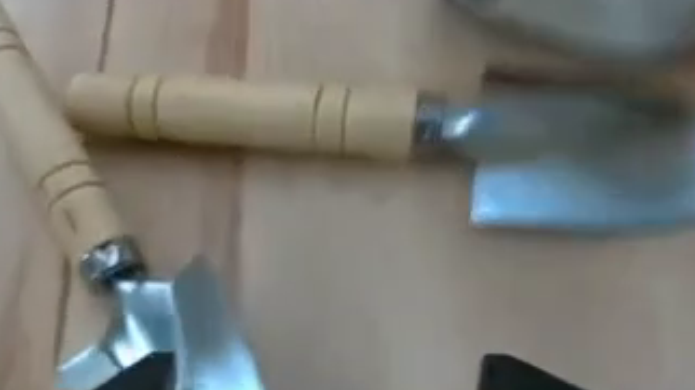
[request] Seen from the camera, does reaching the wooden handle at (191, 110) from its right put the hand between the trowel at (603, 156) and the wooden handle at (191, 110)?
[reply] yes
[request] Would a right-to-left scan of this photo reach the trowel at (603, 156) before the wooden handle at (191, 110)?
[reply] yes
